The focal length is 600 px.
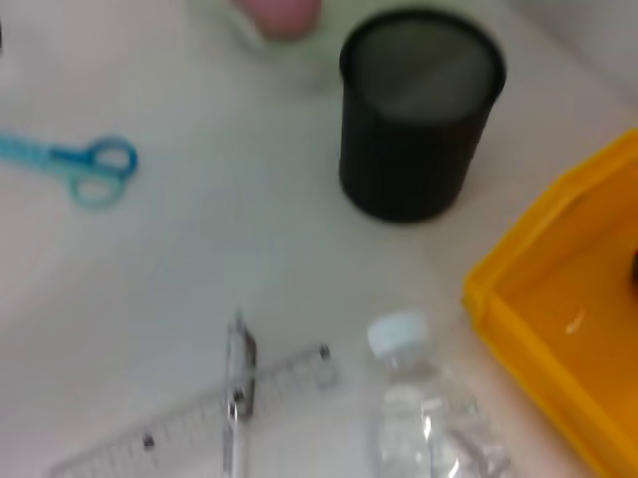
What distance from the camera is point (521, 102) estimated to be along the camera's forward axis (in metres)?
0.42

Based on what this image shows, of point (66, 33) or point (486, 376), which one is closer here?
point (486, 376)

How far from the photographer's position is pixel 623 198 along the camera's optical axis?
0.32m

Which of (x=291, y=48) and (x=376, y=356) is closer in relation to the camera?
(x=376, y=356)

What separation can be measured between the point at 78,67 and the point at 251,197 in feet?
0.56

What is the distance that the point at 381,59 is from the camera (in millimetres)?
339

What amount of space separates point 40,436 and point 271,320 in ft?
0.43

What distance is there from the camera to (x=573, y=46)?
17.38 inches

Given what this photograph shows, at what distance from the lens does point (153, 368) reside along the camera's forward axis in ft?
1.08

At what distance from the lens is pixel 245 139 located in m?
0.41

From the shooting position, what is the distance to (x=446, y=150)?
307 millimetres

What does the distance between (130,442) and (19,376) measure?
0.07m

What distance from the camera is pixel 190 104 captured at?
420mm

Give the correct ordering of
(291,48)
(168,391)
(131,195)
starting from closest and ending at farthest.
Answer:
(168,391) < (131,195) < (291,48)

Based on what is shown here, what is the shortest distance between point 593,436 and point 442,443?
72mm

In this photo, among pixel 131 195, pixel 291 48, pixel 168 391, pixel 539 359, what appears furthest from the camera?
pixel 291 48

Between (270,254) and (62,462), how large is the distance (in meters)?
0.15

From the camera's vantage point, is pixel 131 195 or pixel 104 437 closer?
pixel 104 437

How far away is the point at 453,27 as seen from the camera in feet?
1.05

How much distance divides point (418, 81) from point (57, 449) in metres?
0.28

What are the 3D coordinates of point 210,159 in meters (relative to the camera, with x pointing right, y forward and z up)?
(-0.075, 0.397, 0.053)

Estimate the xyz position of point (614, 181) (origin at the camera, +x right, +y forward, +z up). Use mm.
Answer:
(132, 279, 27)

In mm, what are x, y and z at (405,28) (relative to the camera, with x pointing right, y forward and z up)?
(43, 329, 115)
